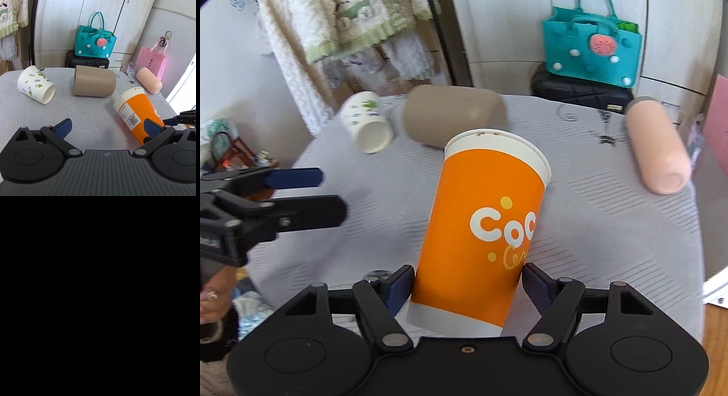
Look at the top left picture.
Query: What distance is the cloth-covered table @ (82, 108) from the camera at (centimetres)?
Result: 27.0 cm
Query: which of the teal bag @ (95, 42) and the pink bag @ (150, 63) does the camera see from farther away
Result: the pink bag
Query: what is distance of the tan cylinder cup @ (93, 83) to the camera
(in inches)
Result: 10.6 in
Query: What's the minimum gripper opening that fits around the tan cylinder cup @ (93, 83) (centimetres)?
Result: 7.7 cm
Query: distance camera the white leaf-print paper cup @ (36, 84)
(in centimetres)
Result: 20.9 cm
